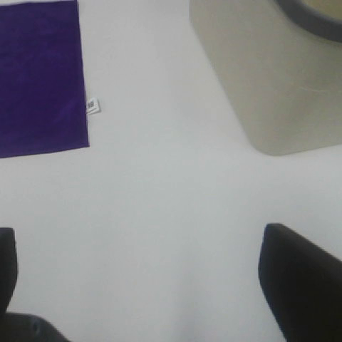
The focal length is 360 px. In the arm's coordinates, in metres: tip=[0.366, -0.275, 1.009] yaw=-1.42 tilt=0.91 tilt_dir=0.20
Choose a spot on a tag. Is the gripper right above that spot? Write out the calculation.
Tag: at (92, 106)
Going straight down, the gripper lands at: (147, 330)
Gap right in the image ≈ -0.066 m
Gap up in the image ≈ 0.271 m
Image right, in the arm's axes = (cos(yaw), sin(yaw)) = (cos(-1.42), sin(-1.42)) = (0.150, -0.989)
Image up, in the arm's axes = (-sin(yaw), cos(yaw)) = (0.989, 0.150)
Move = gap right × image right + gap up × image up = -0.066 × (0.150, -0.989) + 0.271 × (0.989, 0.150) = (0.258, 0.106) m
Target = tip + move = (0.366, -0.275) + (0.258, 0.106) = (0.624, -0.169) m
Length of the move = √(0.258² + 0.106²) = 0.279 m
Lined up (within 0.02 m)? 0.279 ≥ 0.02, so no
